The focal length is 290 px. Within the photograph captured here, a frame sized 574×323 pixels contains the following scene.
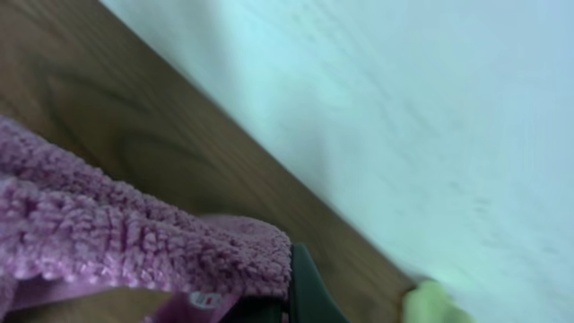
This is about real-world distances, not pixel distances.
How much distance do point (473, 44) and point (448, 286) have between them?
0.369m

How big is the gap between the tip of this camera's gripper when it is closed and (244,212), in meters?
0.228

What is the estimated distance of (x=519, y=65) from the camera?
22.5 centimetres

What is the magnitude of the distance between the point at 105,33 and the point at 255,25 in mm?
164

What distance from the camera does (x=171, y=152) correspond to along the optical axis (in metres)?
0.299

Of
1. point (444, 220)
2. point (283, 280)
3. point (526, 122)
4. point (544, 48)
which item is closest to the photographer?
point (283, 280)

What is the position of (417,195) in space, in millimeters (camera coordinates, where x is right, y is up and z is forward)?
(160, -42, 348)

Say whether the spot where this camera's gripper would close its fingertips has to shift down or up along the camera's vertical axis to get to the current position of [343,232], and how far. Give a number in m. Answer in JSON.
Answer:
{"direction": "down", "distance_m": 0.062}

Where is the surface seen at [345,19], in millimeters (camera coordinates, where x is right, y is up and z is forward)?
(54, 123, 254)

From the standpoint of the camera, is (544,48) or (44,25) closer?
(544,48)

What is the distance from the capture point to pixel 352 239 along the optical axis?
0.389 metres

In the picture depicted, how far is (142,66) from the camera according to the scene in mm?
318

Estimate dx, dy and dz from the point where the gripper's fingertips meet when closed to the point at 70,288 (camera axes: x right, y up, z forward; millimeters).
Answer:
(-157, -60, 117)

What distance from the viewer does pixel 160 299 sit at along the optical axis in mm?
244

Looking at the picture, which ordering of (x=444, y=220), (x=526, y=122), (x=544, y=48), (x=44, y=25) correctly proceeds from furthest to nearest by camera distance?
1. (x=444, y=220)
2. (x=44, y=25)
3. (x=526, y=122)
4. (x=544, y=48)

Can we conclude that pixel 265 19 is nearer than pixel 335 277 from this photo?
Yes

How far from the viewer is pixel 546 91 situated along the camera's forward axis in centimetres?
22.9

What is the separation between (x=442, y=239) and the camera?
15.00 inches

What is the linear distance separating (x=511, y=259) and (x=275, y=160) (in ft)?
1.042

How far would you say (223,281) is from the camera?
73mm

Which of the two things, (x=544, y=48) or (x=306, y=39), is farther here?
(x=306, y=39)

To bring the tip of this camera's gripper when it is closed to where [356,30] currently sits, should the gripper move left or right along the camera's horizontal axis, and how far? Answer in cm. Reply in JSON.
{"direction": "right", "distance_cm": 6.4}

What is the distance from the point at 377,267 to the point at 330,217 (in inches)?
3.81

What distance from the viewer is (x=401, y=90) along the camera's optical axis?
0.901 ft

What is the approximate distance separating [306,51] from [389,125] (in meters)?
0.114

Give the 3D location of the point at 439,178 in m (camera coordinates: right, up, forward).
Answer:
(0.172, -0.021, 0.322)

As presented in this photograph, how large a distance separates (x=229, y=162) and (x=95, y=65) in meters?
0.166
